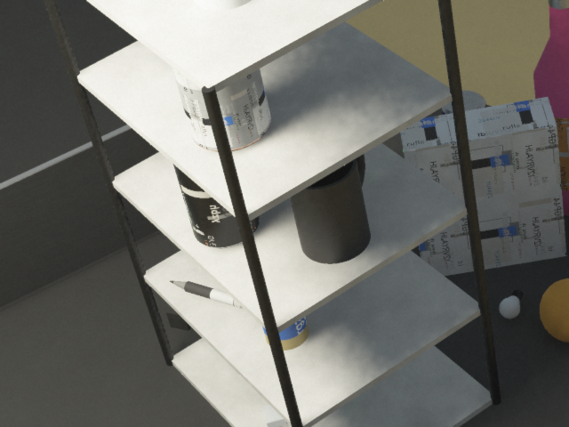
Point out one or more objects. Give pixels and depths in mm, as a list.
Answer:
- block (273, 417): 1605 mm
- marker (206, 292): 1574 mm

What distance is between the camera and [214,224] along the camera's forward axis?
140.4cm

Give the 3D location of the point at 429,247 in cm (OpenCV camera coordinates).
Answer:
(16.9, 4.0, 171.9)

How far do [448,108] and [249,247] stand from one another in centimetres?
58.1

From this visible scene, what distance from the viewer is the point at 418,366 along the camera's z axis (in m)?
1.64

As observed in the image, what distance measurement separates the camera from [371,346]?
1.49 m

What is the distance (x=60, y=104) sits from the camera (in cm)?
216.4

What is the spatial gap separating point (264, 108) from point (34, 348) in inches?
23.91

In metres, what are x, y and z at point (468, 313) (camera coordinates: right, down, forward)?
(0.186, 0.101, 1.496)

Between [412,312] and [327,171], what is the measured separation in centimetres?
28.7

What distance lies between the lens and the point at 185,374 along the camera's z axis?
1.69m

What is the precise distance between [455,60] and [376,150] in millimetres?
224

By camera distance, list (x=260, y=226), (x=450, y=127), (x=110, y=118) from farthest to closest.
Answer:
1. (x=110, y=118)
2. (x=450, y=127)
3. (x=260, y=226)

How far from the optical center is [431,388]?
1612 mm

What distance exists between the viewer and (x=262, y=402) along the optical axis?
5.384 ft

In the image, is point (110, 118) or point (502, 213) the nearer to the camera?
point (502, 213)

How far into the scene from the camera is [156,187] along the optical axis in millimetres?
1520

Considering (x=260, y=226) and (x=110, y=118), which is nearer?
(x=260, y=226)
